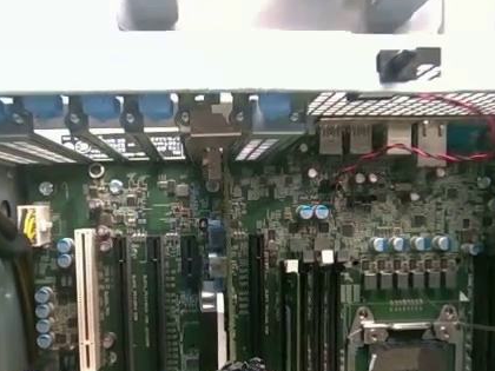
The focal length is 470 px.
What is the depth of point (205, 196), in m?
0.283
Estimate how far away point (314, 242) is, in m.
0.285
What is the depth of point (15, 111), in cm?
16.8
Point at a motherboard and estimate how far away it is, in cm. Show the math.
Pixel: (295, 262)
Opposite edges: (36, 285), (474, 289)
Size in pixels = √((474 - 36)² + (289 - 285)²) = 438 px
Actual size ≈ 27.5 cm
Distance = focal length · actual size / size in pixels = 470 · 27.5 / 438 = 29.5 cm
